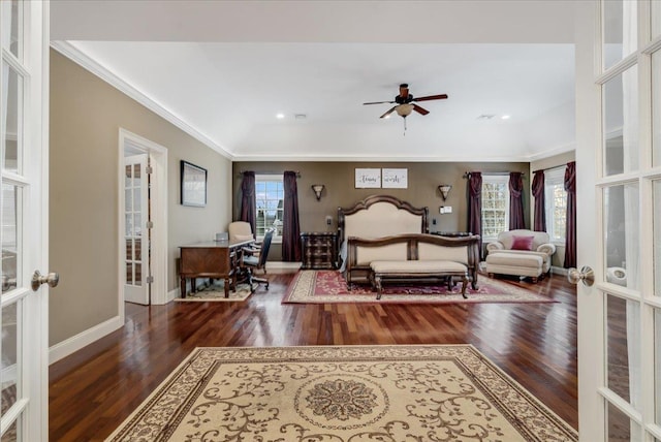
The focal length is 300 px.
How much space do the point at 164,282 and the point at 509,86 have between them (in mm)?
5528

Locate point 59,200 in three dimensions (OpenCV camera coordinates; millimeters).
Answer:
(-2156, -160, 2398)

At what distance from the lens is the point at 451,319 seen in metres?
3.28

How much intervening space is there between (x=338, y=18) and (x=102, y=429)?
277cm

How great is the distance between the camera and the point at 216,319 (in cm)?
330

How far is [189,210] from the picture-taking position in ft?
15.3

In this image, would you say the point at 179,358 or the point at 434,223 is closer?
the point at 179,358

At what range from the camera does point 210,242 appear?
4.91 meters

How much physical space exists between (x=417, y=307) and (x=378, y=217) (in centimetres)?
306

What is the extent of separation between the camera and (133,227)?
3.95 metres

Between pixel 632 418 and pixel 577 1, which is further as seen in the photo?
pixel 577 1

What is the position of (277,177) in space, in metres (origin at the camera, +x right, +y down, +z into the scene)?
(-1.21, -1.00, 6.89)

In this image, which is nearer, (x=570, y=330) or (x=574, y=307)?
(x=570, y=330)

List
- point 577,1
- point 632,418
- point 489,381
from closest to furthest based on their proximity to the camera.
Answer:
point 632,418, point 577,1, point 489,381

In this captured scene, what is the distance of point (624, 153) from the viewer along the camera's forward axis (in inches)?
33.4

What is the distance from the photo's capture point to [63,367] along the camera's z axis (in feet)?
7.36

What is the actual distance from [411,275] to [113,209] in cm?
361

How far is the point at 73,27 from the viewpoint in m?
2.03

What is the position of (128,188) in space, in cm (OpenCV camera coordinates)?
(-267, -43, 399)

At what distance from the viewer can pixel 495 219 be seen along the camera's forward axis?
7.12 meters

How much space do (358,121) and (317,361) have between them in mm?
4771

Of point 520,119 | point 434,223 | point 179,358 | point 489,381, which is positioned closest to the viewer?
point 489,381

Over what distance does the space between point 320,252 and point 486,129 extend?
14.3ft
